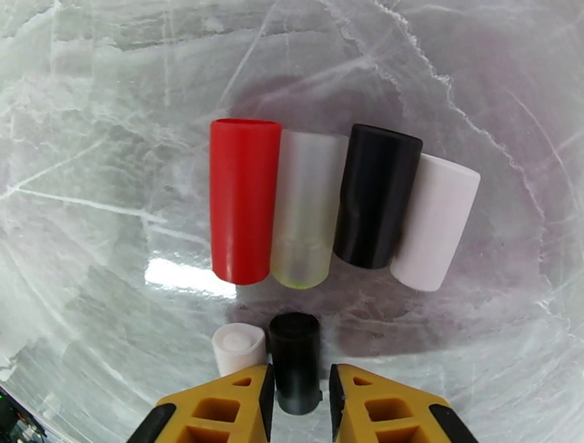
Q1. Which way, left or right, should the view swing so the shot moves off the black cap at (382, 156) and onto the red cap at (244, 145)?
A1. Left

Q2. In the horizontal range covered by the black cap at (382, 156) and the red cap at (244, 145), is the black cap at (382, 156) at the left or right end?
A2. Right

